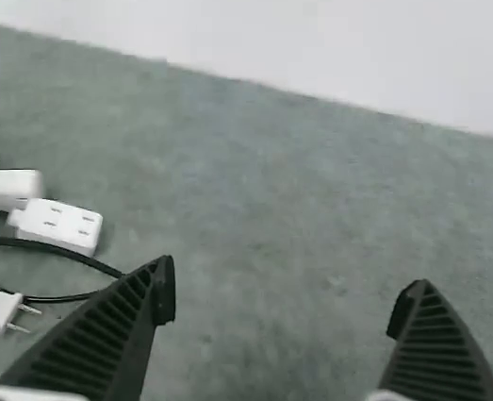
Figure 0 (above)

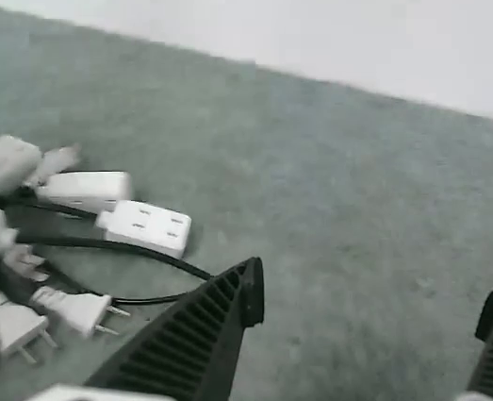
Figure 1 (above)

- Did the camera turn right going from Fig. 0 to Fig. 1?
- no
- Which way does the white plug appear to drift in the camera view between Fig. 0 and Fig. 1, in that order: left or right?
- right
